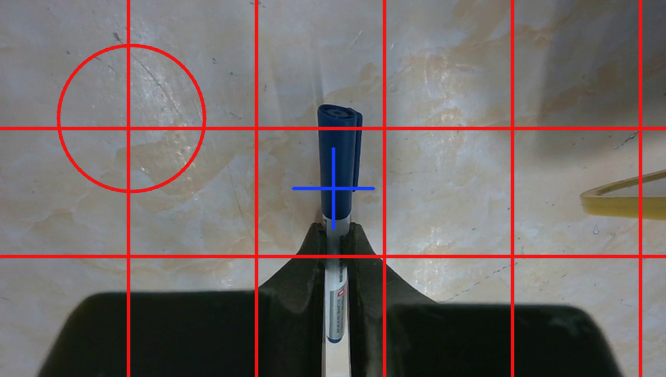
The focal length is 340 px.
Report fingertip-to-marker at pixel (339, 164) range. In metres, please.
I estimate 0.051 m.
